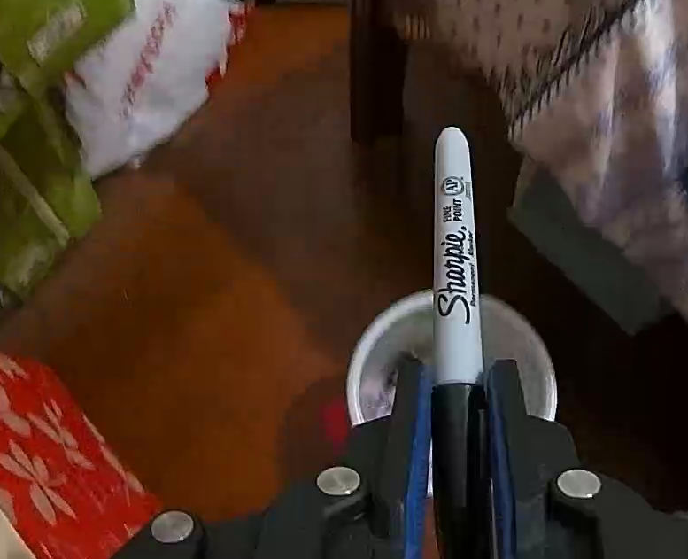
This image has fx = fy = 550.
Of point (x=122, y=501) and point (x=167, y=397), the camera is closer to point (x=122, y=501).
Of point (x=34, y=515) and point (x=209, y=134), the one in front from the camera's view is point (x=34, y=515).
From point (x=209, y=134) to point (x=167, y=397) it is 381 millimetres.
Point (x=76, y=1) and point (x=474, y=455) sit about 468 millimetres from each other.
